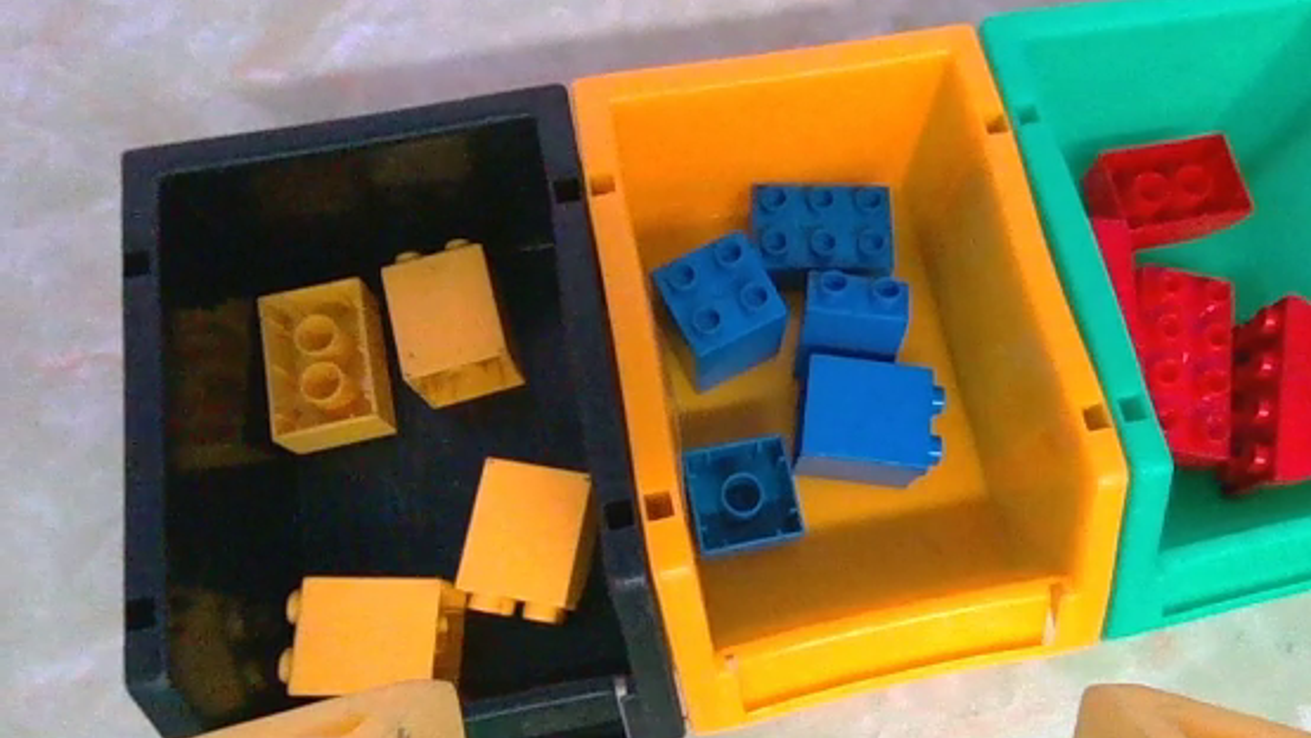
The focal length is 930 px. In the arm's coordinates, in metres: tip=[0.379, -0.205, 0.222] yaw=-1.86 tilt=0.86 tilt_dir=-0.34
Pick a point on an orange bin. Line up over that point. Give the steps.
Orange bin: at (943, 564)
Where the gripper would land: (732, 696)
Error right in the image ≈ 0.068 m
Error up in the image ≈ 0.042 m
Image right, in the arm's axes = (cos(yaw), sin(yaw)) = (cos(-1.86), sin(-1.86)) = (-0.285, -0.958)
Image up, in the arm's axes = (-sin(yaw), cos(yaw)) = (0.958, -0.285)
Move = error right × image right + error up × image up = 0.068 × (-0.285, -0.958) + 0.042 × (0.958, -0.285) = (0.021, -0.077) m
Goal = tip + move = (0.379, -0.205) + (0.021, -0.077) = (0.400, -0.282) m
Length of the move = √(0.021² + (-0.077)²) = 0.080 m
Lined up to begin with (within 0.02 m)? 0.080 ≥ 0.02, so no
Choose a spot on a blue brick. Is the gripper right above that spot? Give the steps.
Blue brick: at (718, 292)
Where the gripper would land: (732, 696)
Error right in the image ≈ -0.008 m
Error up in the image ≈ 0.117 m
Image right, in the arm's axes = (cos(yaw), sin(yaw)) = (cos(-1.86), sin(-1.86)) = (-0.285, -0.958)
Image up, in the arm's axes = (-sin(yaw), cos(yaw)) = (0.958, -0.285)
Move = error right × image right + error up × image up = -0.008 × (-0.285, -0.958) + 0.117 × (0.958, -0.285) = (0.114, -0.026) m
Goal = tip + move = (0.379, -0.205) + (0.114, -0.026) = (0.493, -0.231) m
Length of the move = √(0.114² + (-0.026)²) = 0.117 m
Lined up (within 0.02 m)? 0.117 ≥ 0.02, so no
